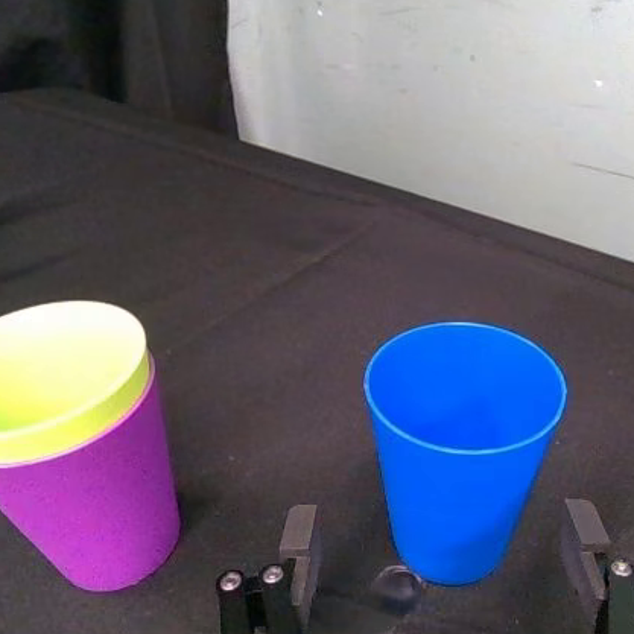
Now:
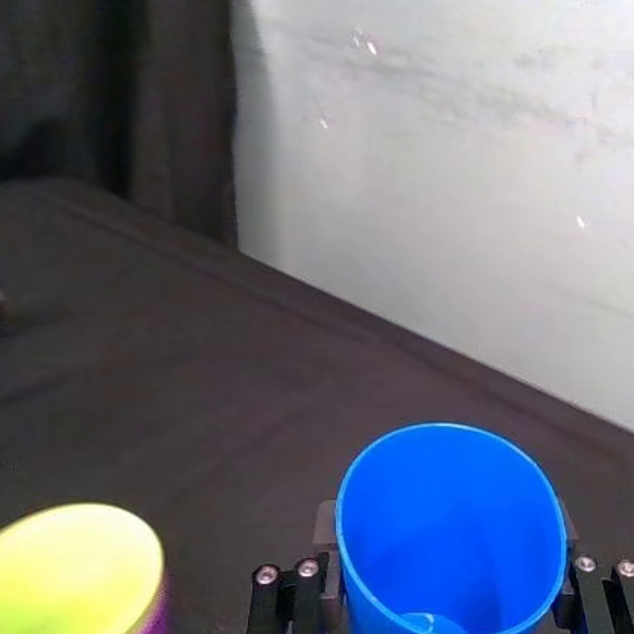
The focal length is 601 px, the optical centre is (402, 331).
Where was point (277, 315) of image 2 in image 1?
[281, 190]
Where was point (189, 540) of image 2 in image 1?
[197, 385]
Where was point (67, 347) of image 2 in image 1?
[65, 229]
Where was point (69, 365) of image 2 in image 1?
[67, 244]
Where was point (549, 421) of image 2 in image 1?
[574, 266]
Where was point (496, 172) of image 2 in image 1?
[505, 39]
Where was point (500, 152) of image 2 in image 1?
[509, 15]
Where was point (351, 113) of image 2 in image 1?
out of view
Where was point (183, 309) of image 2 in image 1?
[182, 190]
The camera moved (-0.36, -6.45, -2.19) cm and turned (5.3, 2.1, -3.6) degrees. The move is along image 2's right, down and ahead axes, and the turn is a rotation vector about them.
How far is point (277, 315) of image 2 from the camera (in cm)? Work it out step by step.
Same point in image 1: (281, 190)
Lens distortion: small
Corrected for the turn = (281, 190) rotated by (-5.3, -2.1, 3.6) degrees = (268, 239)
Parallax in y = 239 - 315 = -76 px
Pixels from centre = 239 - 331 = -92 px
Depth = (focal length * move down - pixels from centre * move ahead) / parallax = (601 * (-6.45) - (-92) * (-2.19)) / (-76) = (-3876.45 - 201.48) / (-76) = -4077.93 / (-76) = 53.7 cm
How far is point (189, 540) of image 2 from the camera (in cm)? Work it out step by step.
Same point in image 1: (197, 385)
Lens distortion: small
Corrected for the turn = (197, 385) rotated by (-5.3, -2.1, 3.6) degrees = (165, 429)
Parallax in y = 429 - 540 = -111 px
Pixels from centre = 429 - 331 = 98 px
Depth = (focal length * move down - pixels from centre * move ahead) / parallax = (601 * (-6.45) - 98 * (-2.19)) / (-111) = (-3876.45 - (-214.62)) / (-111) = -3661.83 / (-111) = 33.0 cm
